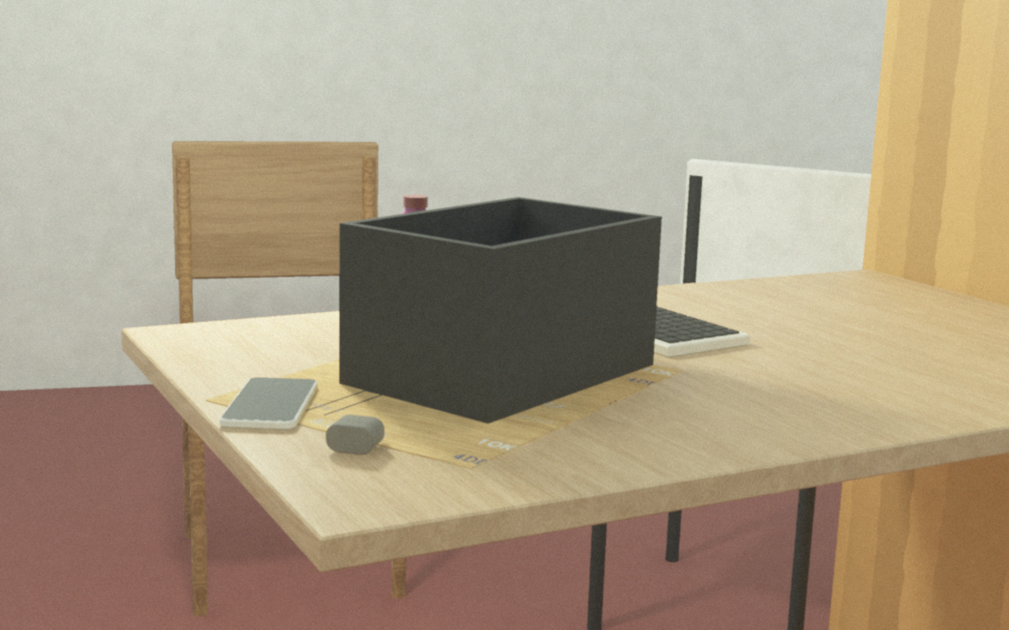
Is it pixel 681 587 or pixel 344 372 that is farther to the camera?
pixel 681 587

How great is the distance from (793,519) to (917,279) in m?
1.152

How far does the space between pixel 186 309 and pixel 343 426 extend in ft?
5.402

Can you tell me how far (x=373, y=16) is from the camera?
153.40 inches

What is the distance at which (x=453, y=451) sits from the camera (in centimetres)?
117.7

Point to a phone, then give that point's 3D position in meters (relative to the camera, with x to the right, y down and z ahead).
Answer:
(269, 403), at (-0.227, 0.086, 1.274)

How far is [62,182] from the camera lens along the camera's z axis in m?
3.768

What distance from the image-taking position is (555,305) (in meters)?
1.317

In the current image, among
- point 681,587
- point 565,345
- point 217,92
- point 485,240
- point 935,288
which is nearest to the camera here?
point 565,345

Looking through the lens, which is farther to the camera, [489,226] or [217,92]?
[217,92]

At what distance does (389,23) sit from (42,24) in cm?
97.7

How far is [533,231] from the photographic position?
1.554 meters

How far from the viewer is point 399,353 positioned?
4.323 ft

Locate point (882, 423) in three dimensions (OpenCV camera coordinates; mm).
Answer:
(374, 107, 1305)

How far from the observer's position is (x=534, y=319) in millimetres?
1292

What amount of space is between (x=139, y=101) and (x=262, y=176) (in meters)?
1.239

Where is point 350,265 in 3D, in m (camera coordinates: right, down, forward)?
(-0.157, -0.050, 1.340)

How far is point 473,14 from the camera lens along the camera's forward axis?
3.974 m
